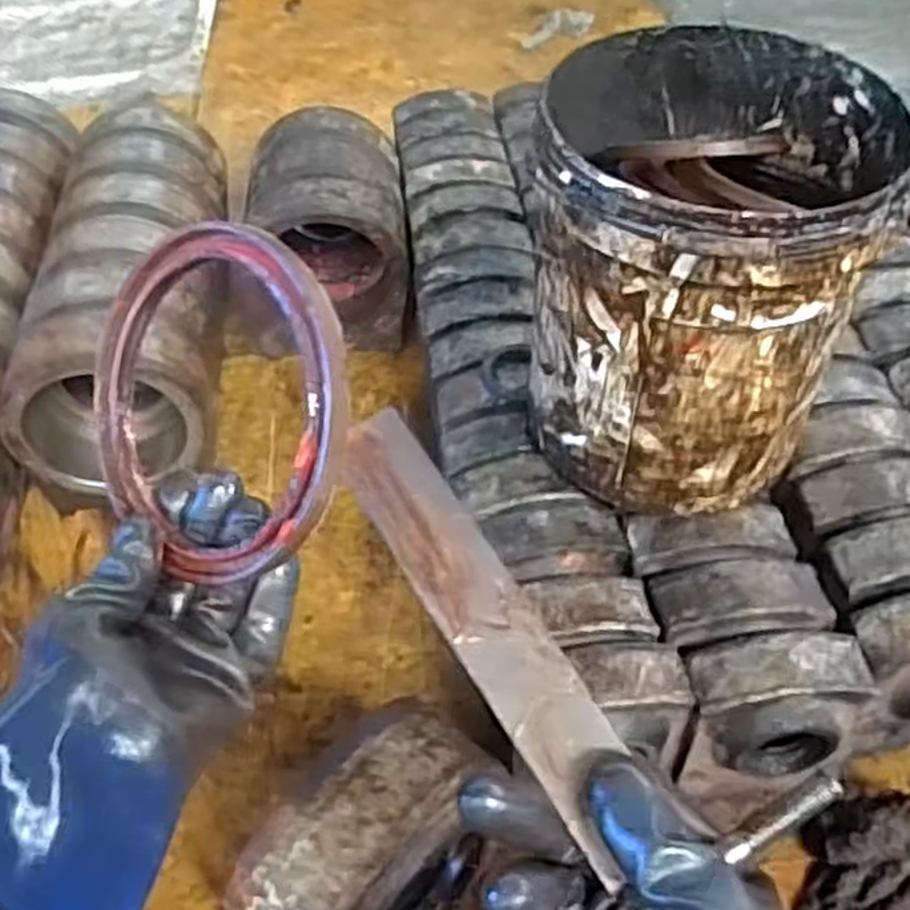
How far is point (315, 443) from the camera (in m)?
0.41
